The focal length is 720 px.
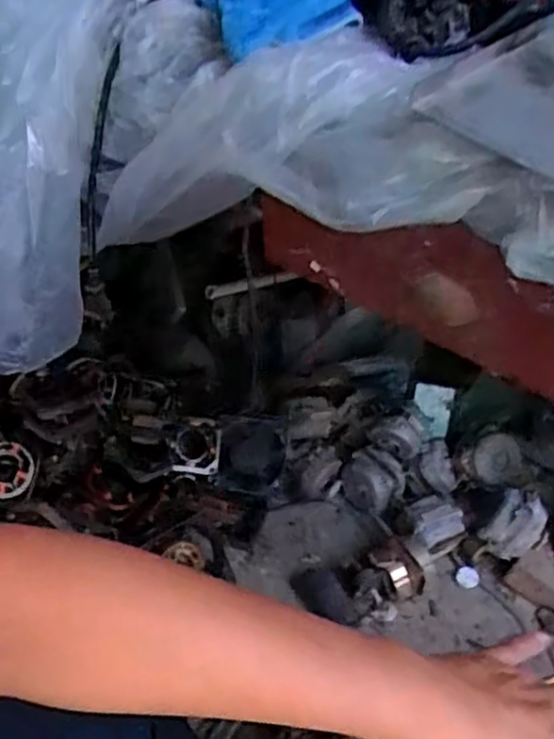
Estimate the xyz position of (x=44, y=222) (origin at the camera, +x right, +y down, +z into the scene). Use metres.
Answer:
(-0.200, -0.126, 0.618)

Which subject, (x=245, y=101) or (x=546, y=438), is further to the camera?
(x=546, y=438)

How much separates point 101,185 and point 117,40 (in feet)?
0.371

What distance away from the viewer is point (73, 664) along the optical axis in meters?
0.292

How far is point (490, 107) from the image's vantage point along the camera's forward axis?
0.461 metres

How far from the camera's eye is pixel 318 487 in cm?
106.3

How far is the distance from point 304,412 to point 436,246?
0.611 metres

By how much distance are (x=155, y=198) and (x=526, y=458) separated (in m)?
0.751

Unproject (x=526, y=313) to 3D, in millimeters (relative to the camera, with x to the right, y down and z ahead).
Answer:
(167, -37, 511)

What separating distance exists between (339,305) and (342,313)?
0.016 meters

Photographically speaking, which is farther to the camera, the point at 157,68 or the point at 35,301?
the point at 35,301

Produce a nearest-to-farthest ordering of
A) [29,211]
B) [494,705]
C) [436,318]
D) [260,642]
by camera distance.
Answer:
[260,642]
[494,705]
[436,318]
[29,211]

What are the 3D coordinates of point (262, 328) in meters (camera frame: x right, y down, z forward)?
(-0.026, -0.068, 1.243)

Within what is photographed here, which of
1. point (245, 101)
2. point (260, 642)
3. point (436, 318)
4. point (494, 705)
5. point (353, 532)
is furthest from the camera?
point (353, 532)

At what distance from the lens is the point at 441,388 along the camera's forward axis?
1.197 meters

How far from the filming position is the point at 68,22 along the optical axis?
0.570 metres

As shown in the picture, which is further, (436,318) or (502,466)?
(502,466)

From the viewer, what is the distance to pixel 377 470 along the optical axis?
1064 millimetres

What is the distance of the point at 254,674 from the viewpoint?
32.3 cm

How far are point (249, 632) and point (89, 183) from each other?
455mm

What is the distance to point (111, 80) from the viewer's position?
58.7 centimetres

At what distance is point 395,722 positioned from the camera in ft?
1.122

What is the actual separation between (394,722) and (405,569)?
0.634 metres
